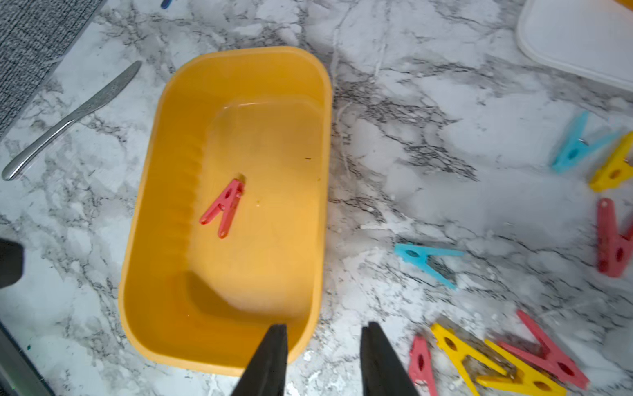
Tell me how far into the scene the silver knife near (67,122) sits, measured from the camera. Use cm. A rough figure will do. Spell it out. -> thirty-six centimetres
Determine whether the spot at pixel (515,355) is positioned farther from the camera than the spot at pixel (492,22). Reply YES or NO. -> NO
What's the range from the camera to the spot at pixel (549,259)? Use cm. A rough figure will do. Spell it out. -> twenty-two centimetres
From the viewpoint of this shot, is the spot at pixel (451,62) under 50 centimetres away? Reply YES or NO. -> YES
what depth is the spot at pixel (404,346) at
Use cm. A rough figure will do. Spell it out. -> twenty-three centimetres
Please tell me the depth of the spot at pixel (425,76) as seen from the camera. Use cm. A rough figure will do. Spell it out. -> twenty-seven centimetres
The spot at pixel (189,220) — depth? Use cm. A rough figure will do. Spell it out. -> twenty-nine centimetres
